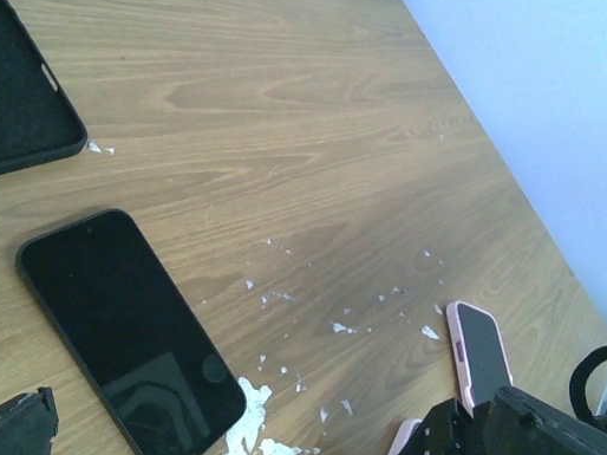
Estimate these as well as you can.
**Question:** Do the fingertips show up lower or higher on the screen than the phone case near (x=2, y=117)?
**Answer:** The fingertips are lower in the photo.

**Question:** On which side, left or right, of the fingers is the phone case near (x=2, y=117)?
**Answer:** Confirmed: left.

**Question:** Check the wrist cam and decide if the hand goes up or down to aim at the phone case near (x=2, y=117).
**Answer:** I'd say up.

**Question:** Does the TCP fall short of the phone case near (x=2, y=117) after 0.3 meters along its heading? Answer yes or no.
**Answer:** no

